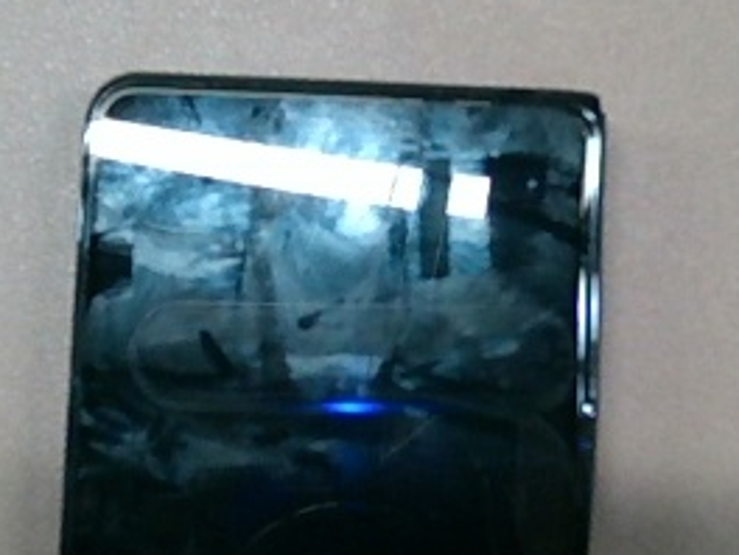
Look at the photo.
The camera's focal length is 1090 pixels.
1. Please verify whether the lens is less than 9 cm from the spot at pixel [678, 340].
no
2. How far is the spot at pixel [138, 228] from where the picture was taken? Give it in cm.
15.0 cm
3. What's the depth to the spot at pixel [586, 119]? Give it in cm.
15.0 cm
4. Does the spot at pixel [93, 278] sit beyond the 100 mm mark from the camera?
yes
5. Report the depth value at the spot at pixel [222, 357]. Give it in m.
0.149 m
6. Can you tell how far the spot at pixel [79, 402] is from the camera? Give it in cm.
14.8 cm
